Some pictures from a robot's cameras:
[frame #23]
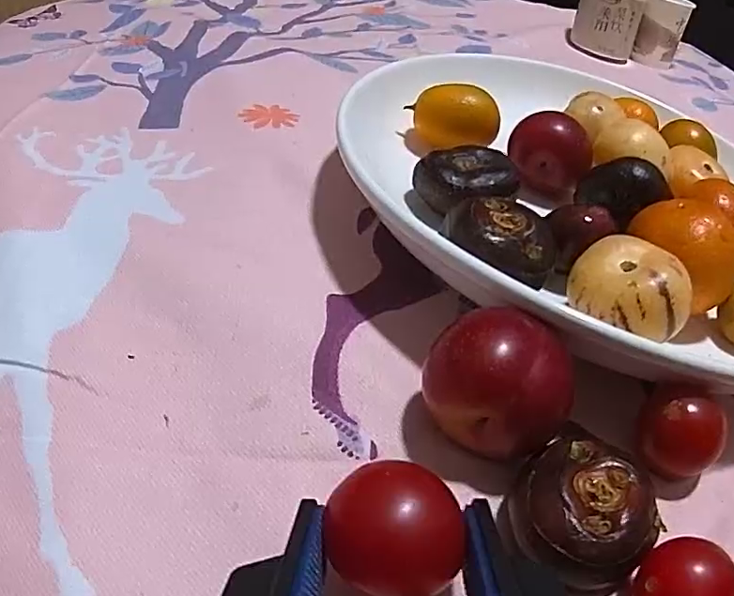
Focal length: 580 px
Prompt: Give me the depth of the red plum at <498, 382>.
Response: 138 mm

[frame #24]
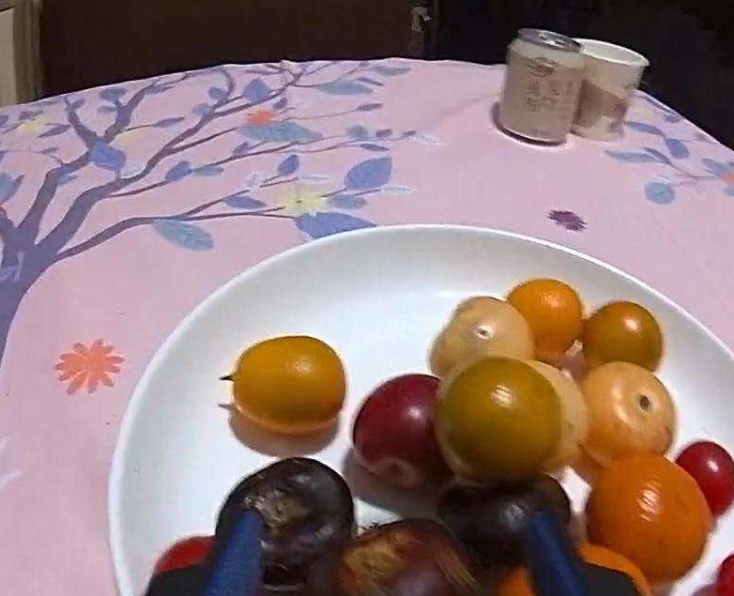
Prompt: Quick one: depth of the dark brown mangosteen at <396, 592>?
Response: 114 mm

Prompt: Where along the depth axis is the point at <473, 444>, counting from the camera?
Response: 146 mm

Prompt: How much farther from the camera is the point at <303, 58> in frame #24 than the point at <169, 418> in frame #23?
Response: 1059 mm

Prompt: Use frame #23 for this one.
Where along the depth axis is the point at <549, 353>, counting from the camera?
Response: 143 mm

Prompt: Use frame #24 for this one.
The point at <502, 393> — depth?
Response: 147 mm

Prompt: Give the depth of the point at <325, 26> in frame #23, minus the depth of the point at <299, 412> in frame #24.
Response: 276 mm

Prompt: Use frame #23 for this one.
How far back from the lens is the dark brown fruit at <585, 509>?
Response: 125 mm

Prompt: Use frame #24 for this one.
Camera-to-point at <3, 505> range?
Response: 179 mm

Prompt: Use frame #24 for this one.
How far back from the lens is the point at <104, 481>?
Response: 192 mm

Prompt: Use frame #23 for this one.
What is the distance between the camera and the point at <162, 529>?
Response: 129 mm

